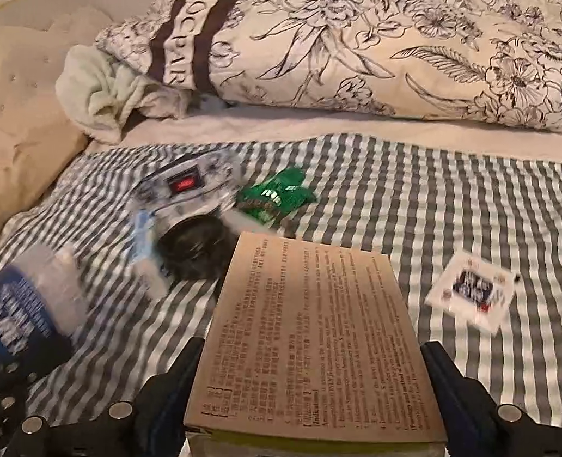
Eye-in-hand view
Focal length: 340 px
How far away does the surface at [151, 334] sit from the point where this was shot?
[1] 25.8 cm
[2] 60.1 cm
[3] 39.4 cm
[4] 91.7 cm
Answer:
1
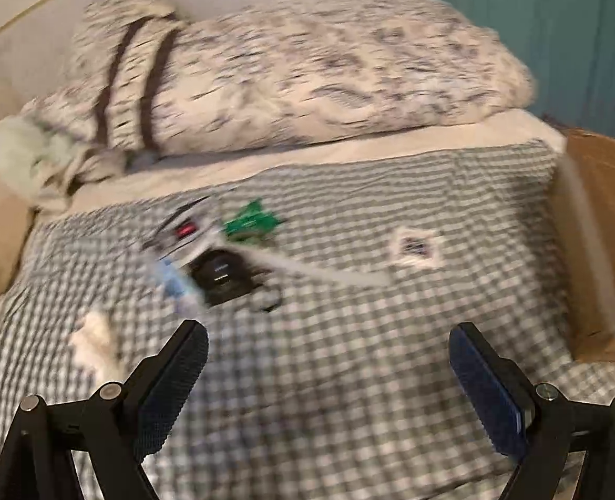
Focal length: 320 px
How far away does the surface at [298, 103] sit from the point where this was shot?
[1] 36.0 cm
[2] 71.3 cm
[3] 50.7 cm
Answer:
3
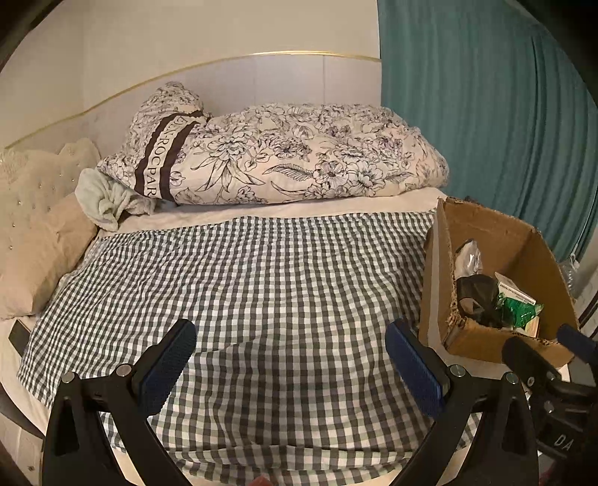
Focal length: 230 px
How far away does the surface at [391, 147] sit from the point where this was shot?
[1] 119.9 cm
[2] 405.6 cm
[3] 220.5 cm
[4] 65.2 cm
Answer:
4
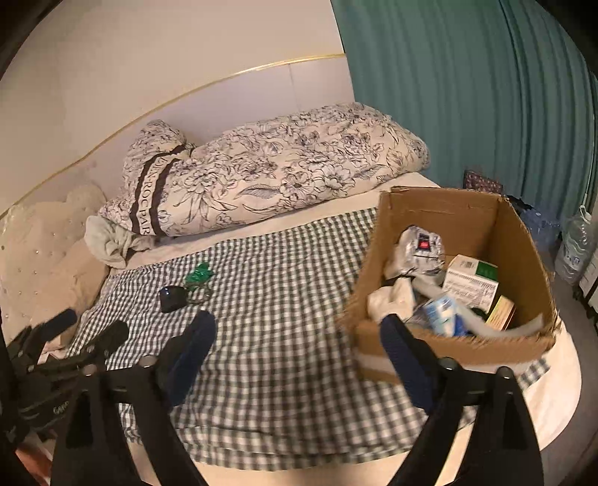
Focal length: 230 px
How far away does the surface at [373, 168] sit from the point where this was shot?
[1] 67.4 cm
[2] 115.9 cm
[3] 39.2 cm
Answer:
1
